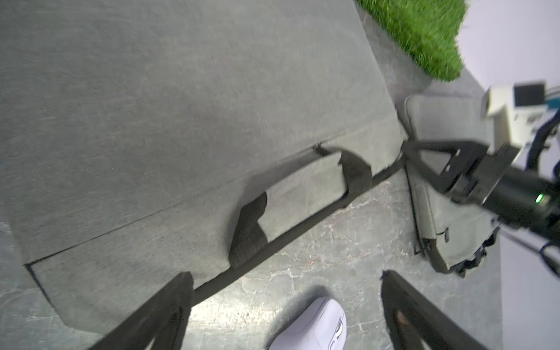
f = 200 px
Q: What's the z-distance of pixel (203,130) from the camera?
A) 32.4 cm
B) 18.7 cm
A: B) 18.7 cm
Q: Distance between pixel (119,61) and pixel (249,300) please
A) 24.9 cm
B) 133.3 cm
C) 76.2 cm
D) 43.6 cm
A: A) 24.9 cm
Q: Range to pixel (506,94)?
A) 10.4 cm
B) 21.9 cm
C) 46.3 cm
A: B) 21.9 cm
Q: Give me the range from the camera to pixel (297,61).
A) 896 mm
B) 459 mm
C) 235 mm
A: C) 235 mm
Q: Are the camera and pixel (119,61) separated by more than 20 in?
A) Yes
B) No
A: B) No
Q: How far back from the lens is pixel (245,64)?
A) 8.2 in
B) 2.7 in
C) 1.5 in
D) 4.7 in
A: A) 8.2 in
